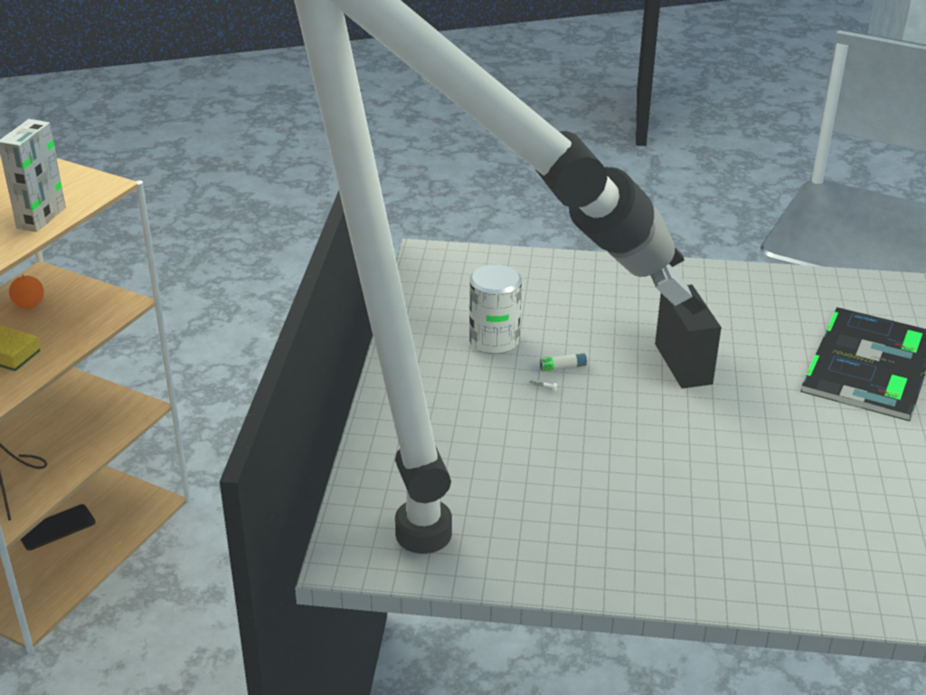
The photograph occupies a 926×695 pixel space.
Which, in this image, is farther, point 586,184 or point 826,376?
point 826,376

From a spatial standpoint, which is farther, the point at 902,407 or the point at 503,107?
the point at 902,407

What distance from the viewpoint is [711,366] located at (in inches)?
70.47

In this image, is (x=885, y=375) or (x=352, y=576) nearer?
(x=352, y=576)

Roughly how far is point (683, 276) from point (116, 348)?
1879 millimetres

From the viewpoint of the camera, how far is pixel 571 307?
77.46 inches

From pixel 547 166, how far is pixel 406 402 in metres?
0.346

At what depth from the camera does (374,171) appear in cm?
124.9

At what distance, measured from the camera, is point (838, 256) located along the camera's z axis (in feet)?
9.687

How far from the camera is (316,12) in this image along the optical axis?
1134 mm

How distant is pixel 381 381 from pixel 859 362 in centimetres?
67.5

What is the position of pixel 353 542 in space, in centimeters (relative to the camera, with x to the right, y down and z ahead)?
(-13.1, 23.2, 155.0)

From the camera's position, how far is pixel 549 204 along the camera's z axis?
160.85 inches

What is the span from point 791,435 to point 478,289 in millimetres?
467

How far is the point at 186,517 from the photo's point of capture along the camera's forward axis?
114.31 inches

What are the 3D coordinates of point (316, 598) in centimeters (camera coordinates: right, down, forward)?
(-16.8, 28.9, 149.7)

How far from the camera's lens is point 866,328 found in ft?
6.255
